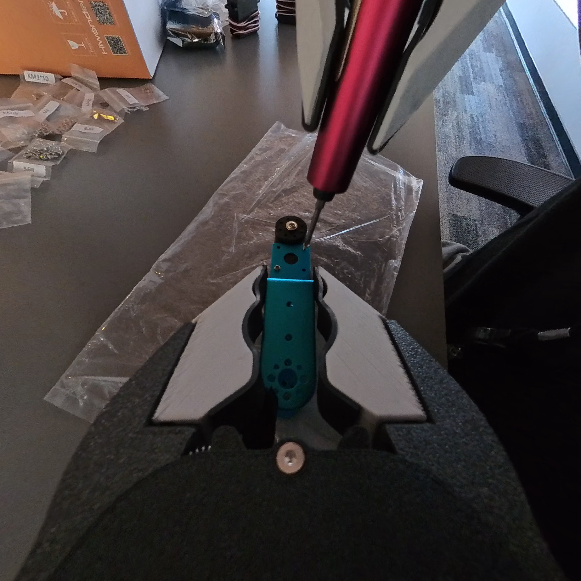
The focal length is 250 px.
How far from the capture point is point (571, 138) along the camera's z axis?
1551mm

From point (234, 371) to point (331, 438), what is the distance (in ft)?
0.349

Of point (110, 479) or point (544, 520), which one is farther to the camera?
point (544, 520)

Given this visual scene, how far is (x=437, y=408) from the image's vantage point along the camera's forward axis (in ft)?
0.210

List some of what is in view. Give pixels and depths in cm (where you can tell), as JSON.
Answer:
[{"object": "orange box", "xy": [57, 34], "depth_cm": 27.3}, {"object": "clear crinkled plastic bag", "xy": [201, 285]}, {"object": "dark table", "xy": [139, 148], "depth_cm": 25.8}]

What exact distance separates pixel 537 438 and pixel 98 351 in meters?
0.290

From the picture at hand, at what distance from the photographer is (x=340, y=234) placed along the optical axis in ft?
0.720

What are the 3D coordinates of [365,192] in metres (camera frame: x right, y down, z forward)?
(0.073, -0.094, 0.244)

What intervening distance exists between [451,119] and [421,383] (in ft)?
7.422

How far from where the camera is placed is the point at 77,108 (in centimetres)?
27.6

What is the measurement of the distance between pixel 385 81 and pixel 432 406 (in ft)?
0.334

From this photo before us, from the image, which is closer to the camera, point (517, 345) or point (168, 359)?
point (168, 359)

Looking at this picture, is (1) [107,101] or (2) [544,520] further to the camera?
(1) [107,101]

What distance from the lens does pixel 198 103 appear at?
0.299 m

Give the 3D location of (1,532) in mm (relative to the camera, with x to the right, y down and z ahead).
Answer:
(-140, 118, 124)

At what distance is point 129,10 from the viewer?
0.875 ft

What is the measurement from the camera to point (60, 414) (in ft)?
0.486

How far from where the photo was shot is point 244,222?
220 mm
